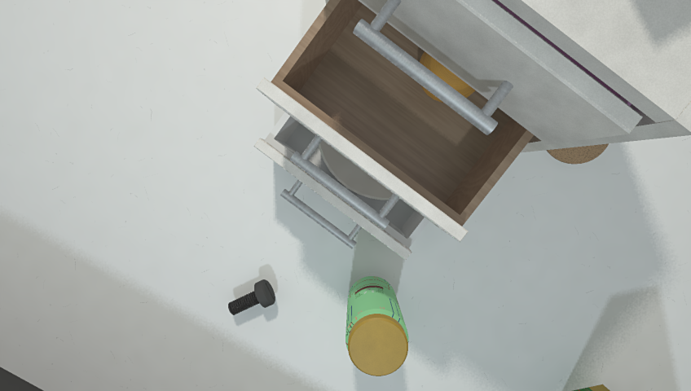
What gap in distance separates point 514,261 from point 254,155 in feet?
1.330

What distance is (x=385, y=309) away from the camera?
0.415 metres

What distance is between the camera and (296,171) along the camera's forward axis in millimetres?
431

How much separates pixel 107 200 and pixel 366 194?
1.256 feet

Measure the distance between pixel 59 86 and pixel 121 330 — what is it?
1.211 feet

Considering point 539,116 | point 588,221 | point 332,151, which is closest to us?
point 539,116

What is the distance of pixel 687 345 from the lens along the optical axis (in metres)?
0.540

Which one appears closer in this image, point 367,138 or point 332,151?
point 367,138

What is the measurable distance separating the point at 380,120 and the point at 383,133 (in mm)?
14

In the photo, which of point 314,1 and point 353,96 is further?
point 314,1

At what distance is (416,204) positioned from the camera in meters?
0.322

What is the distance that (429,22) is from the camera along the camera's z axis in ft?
0.821

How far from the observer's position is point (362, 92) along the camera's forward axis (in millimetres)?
406

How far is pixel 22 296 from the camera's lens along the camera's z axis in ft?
1.839

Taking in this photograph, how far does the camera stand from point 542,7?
0.191 m

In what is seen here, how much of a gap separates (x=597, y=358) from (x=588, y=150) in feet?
0.997

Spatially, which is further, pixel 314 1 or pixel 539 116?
pixel 314 1

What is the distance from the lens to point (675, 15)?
190 millimetres

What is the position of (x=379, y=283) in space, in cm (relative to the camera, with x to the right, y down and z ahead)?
(4.6, 12.0, 50.5)

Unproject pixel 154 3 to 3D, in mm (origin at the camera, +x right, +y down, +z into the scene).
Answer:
(-270, -271, 526)

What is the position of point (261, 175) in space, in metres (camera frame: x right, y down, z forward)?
(-0.121, -0.029, 0.539)

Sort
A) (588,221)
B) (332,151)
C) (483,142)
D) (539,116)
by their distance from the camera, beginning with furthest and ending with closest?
(588,221) > (332,151) > (483,142) > (539,116)

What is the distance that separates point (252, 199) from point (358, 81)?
24.1cm
